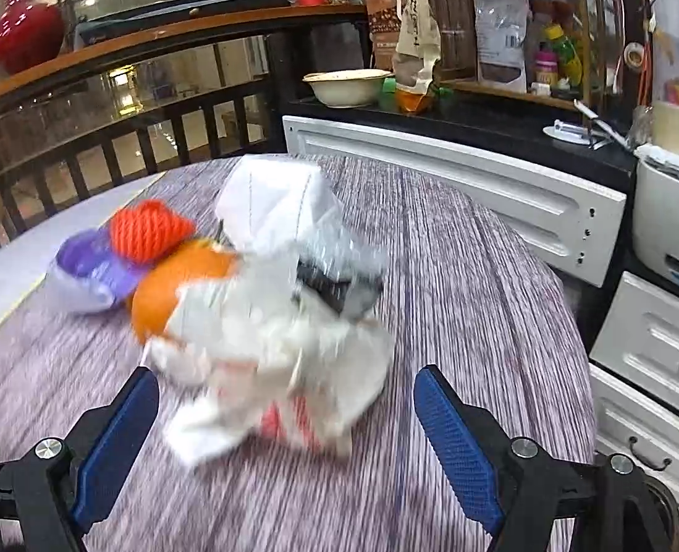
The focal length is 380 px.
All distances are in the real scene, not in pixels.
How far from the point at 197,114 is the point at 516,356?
1.429 meters

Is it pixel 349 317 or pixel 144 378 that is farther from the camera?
pixel 349 317

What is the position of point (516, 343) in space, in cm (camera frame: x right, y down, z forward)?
(11.9, 4.4, 23.3)

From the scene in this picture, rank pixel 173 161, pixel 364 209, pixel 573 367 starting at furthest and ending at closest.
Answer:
pixel 173 161 → pixel 364 209 → pixel 573 367

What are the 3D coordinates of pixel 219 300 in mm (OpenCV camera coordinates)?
(-59, 12, 182)

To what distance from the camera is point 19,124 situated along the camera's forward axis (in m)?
0.884

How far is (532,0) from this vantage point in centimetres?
51.6

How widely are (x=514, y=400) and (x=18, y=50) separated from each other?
1165 millimetres

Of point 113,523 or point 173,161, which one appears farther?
point 173,161

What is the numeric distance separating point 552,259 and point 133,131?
1332mm

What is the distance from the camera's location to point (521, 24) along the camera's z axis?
21.13 inches

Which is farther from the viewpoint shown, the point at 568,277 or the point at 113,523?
the point at 568,277

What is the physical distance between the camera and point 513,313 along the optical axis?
0.255m

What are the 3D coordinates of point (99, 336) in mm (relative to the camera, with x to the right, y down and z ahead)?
(-197, 51, 267)

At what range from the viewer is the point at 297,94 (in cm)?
131.0

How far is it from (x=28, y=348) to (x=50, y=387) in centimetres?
7.5

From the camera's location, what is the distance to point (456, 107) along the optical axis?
0.649 metres

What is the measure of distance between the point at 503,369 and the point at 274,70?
1.438 meters

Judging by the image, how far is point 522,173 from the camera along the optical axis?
0.493 m

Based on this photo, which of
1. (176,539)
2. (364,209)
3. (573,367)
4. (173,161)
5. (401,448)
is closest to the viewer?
(176,539)

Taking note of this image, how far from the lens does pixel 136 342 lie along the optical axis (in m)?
0.260

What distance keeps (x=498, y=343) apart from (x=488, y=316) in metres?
0.027

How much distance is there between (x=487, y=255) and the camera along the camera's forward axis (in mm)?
317
